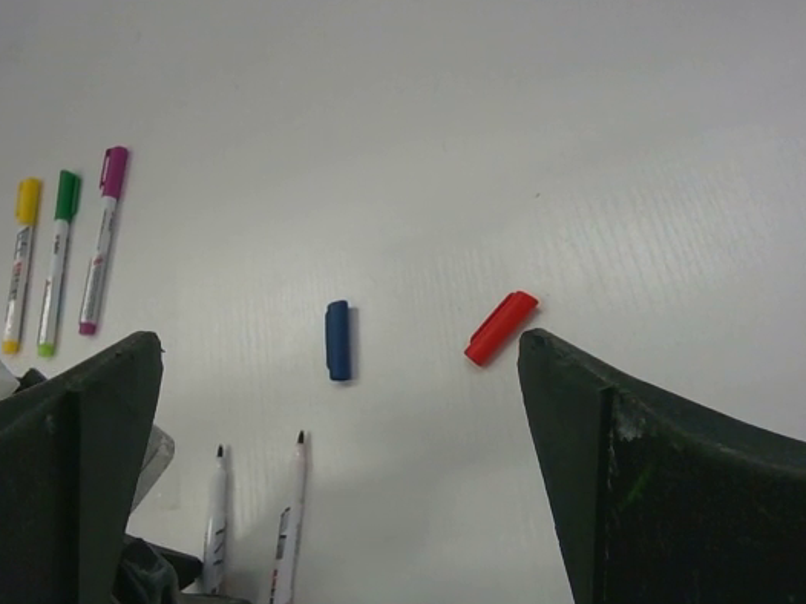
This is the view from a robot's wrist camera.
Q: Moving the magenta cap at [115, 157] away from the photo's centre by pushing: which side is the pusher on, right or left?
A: right
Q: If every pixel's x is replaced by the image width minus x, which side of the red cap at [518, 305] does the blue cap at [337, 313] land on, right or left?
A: right
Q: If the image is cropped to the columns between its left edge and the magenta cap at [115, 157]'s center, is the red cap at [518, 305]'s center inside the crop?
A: no
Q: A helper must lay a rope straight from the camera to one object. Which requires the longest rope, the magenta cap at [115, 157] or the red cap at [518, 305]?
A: the magenta cap
